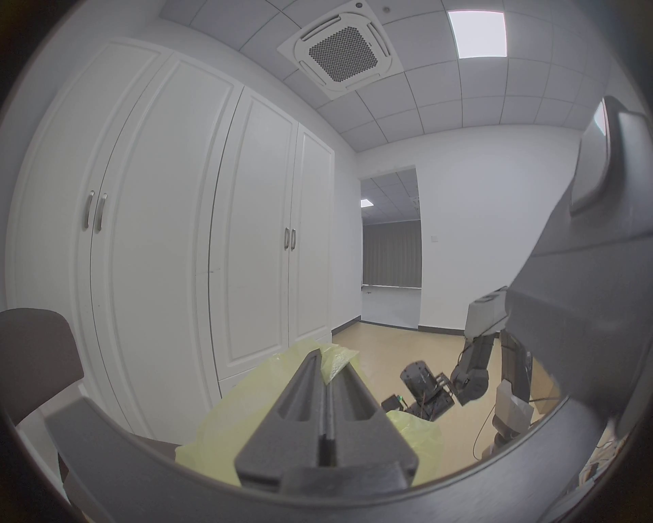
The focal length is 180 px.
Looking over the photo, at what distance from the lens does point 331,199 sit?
3.866ft

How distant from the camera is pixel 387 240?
16.794 ft

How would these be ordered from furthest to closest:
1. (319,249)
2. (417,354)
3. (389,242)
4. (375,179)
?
(389,242) → (375,179) → (417,354) → (319,249)

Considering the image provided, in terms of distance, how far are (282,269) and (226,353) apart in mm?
456

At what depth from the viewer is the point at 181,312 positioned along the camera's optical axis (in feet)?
1.570

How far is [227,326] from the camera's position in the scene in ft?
2.025

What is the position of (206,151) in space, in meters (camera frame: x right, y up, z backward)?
(-0.456, 0.423, -0.521)

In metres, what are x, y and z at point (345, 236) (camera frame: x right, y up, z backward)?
(0.259, 0.367, -2.460)

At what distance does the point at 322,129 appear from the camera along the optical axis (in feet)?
6.661

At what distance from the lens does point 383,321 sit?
2.715m

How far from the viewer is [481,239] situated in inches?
68.85

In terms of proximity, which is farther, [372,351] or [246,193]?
[372,351]

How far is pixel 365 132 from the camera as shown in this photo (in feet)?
7.477

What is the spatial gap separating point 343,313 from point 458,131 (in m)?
3.172

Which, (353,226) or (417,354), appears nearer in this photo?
(417,354)

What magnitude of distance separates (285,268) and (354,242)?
1959mm

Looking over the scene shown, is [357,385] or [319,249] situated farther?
[319,249]

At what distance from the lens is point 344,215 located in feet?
8.062

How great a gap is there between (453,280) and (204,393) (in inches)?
102.21

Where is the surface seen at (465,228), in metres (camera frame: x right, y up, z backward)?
(1.775, 0.434, -1.880)

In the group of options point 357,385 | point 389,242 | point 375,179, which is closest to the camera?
point 357,385

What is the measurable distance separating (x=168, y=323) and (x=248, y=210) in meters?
0.527

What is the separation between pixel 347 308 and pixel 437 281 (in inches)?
51.62
